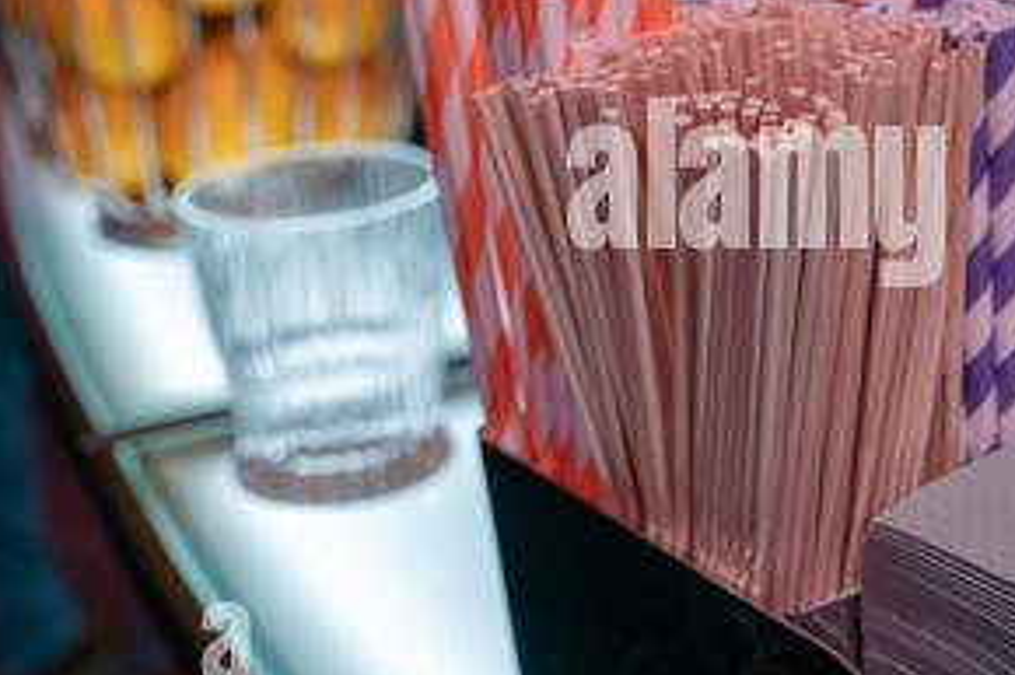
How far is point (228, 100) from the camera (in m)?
1.088
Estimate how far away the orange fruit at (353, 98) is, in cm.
111.8
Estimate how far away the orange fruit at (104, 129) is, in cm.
110.1
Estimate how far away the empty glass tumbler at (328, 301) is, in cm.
81.5
